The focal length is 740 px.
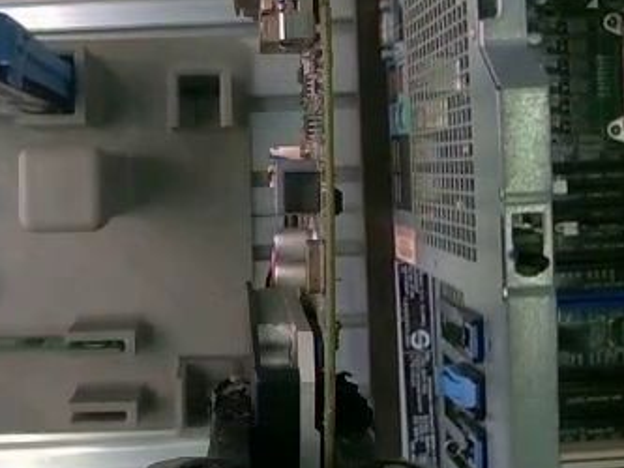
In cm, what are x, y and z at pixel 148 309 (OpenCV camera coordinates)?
(-8.7, 4.0, 39.1)

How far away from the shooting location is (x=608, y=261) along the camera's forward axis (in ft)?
1.316

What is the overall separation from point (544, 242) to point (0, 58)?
0.604ft

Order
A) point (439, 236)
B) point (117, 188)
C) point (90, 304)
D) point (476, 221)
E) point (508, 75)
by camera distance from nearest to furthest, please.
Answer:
point (508, 75) < point (476, 221) < point (439, 236) < point (117, 188) < point (90, 304)

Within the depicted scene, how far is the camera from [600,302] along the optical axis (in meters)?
0.401

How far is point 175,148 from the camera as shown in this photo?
385 millimetres

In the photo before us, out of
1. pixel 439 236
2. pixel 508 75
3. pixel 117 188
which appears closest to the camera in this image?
pixel 508 75

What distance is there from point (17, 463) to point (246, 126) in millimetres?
221

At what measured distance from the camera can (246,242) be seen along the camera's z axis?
1.294 ft

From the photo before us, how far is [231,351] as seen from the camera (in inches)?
15.66

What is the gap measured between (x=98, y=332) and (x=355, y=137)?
6.61 inches

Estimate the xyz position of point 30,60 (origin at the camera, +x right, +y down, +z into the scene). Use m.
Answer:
(-0.108, -0.066, 0.272)

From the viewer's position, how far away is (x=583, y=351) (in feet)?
1.328

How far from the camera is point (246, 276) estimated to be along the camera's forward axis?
1.299 feet

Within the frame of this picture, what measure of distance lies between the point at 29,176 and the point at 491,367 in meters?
0.169

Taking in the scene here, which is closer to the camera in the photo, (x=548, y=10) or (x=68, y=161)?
(x=68, y=161)

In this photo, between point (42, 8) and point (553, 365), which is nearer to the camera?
point (553, 365)

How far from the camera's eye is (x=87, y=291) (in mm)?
386

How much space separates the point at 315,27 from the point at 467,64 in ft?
0.430

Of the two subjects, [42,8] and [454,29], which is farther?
[42,8]

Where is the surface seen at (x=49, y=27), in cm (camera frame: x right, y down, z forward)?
(-14.0, -11.0, 37.8)

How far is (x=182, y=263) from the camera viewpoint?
39.1 centimetres

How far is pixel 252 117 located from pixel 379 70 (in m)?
0.071
